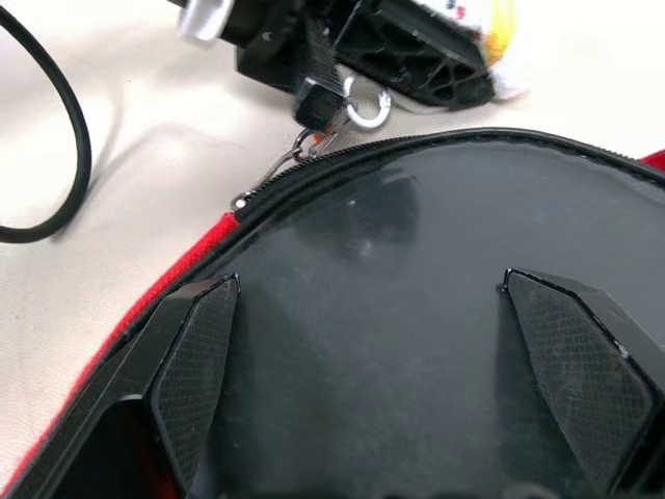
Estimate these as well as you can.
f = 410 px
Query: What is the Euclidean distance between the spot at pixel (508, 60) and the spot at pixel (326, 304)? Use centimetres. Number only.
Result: 12.3
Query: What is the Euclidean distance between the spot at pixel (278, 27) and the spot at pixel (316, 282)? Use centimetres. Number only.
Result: 7.8
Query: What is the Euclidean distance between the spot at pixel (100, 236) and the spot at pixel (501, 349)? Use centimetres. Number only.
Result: 13.3
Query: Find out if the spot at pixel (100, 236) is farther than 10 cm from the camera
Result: Yes
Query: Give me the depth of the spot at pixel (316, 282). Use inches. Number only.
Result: 4.3
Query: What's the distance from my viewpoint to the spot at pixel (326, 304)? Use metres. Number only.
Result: 0.106
